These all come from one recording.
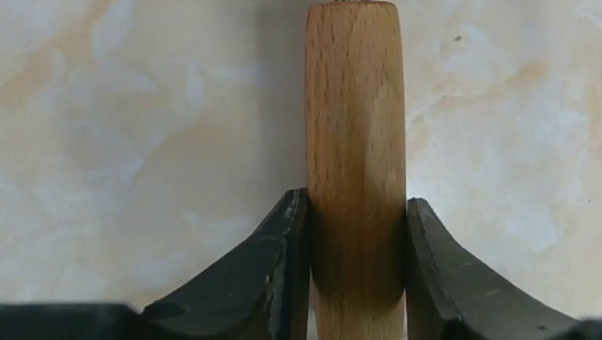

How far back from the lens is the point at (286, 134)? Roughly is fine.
15 cm or so.
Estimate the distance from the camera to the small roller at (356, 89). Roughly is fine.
About 13 cm from the camera.
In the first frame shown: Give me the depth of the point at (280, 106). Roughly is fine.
15 cm or so.
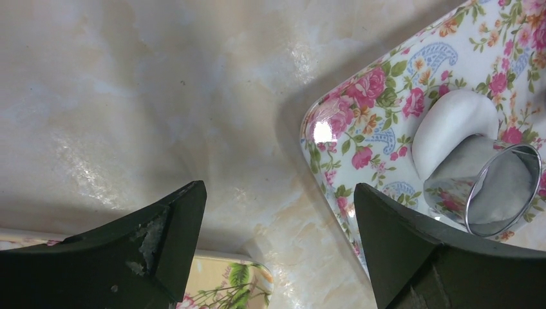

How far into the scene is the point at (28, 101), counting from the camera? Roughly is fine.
It's about 12 cm away.
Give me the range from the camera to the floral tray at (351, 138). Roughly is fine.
18 cm or so.
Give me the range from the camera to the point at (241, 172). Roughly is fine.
It's 16 cm away.
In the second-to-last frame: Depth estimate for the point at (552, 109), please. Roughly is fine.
Roughly 17 cm.
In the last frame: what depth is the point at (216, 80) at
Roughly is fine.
Roughly 14 cm from the viewpoint.
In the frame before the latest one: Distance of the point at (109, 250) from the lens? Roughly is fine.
Estimated at 15 cm.
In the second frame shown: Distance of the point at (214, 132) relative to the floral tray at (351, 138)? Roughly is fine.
About 9 cm, straight-line.
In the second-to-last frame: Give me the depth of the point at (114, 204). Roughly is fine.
Close to 15 cm.
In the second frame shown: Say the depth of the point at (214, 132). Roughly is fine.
15 cm, roughly.
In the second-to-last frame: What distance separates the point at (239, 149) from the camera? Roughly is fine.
That's 15 cm.
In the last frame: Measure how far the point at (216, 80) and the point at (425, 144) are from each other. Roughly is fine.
Around 14 cm.
